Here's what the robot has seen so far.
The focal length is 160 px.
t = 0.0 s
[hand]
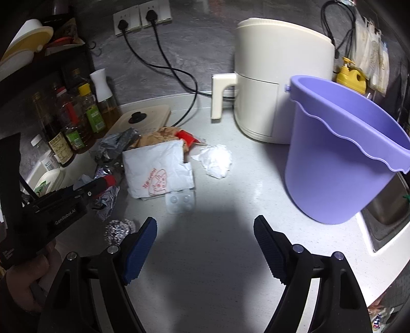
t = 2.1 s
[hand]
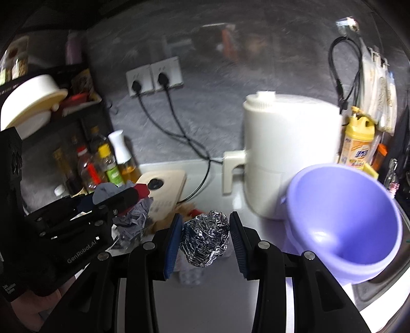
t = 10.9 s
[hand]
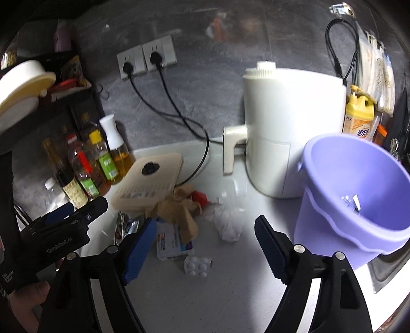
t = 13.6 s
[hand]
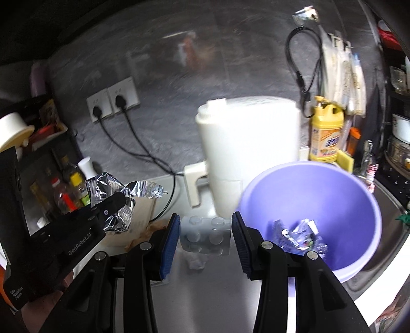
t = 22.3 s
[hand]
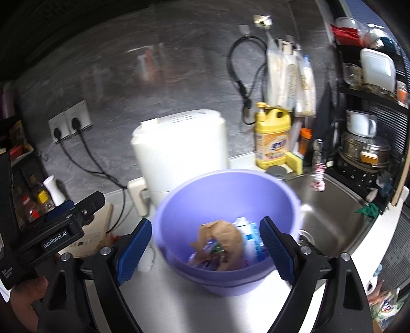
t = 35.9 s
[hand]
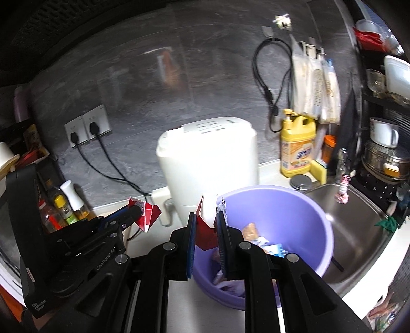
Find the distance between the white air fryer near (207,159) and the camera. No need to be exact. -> 26 centimeters
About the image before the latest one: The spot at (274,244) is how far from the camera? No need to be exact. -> 9 centimeters
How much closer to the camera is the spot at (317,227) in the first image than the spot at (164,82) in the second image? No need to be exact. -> 20 centimeters
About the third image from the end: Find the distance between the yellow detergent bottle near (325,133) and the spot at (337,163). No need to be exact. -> 15 centimeters
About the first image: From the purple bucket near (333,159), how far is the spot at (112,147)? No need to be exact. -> 28 centimeters
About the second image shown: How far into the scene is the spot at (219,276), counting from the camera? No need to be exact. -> 25 centimeters
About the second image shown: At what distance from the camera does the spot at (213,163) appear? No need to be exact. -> 52 centimeters
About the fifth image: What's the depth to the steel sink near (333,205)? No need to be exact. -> 43 centimeters
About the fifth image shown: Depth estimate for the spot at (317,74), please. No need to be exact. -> 42 centimeters
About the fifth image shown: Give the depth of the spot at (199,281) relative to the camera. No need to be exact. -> 13 centimeters
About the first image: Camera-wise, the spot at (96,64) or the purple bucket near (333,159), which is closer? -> The purple bucket near (333,159)
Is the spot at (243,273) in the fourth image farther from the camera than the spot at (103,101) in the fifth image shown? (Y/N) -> N
